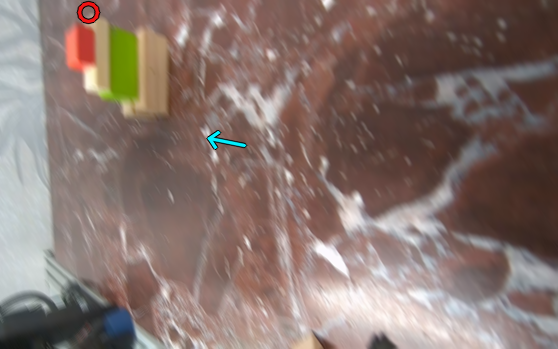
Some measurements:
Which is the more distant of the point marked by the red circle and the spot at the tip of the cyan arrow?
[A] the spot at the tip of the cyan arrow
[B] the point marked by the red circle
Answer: B
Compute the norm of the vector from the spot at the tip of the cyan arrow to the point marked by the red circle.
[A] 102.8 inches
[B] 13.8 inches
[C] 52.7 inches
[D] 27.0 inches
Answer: B
